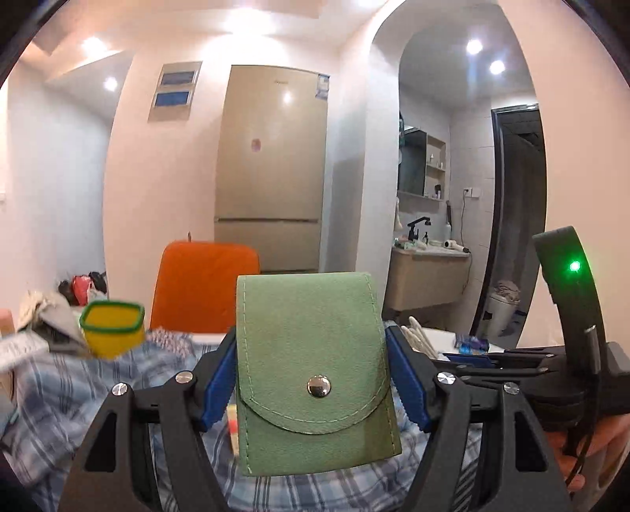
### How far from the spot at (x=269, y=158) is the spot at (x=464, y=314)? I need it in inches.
80.0 in.

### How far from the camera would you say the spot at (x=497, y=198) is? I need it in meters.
1.555 m.

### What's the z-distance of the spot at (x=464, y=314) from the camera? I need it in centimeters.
189.5 cm.

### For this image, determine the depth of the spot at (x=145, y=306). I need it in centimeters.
146.0 cm.

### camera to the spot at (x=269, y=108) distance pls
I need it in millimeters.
970 mm.

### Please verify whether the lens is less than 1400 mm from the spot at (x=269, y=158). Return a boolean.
True

